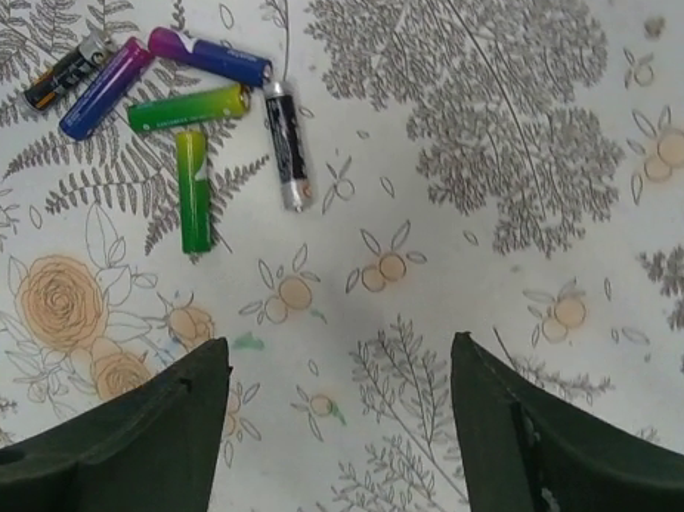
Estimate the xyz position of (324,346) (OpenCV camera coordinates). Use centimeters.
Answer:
(-0.6, 3.3, 21.1)

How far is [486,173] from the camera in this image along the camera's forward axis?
0.191 m

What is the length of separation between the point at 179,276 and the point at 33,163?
0.243 ft

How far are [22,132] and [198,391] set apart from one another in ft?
0.541

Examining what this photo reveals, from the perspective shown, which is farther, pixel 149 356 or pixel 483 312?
pixel 149 356

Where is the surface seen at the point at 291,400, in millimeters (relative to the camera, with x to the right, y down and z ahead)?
(-19, 54, 216)

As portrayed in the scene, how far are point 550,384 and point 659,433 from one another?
0.127 feet

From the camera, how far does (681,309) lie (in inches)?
7.22

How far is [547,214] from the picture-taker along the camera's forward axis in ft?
0.620

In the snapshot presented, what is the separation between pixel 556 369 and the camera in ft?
0.637

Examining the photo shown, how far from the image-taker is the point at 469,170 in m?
0.192

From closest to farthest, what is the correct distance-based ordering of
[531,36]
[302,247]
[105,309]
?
[531,36]
[302,247]
[105,309]

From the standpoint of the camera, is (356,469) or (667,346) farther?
(356,469)

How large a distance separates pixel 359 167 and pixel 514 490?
13.1 centimetres

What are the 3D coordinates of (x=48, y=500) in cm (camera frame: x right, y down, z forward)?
(-3.0, 2.5, 5.8)

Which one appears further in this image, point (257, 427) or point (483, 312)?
point (257, 427)

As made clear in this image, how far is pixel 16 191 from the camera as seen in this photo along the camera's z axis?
0.230 m

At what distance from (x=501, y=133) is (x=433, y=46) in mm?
36

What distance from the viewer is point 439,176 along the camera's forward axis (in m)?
0.195

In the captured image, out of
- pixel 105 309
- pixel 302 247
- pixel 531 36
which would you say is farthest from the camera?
pixel 105 309

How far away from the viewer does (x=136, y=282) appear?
0.224m

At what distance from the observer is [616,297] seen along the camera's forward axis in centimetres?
18.7

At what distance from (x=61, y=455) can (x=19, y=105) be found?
0.193 metres
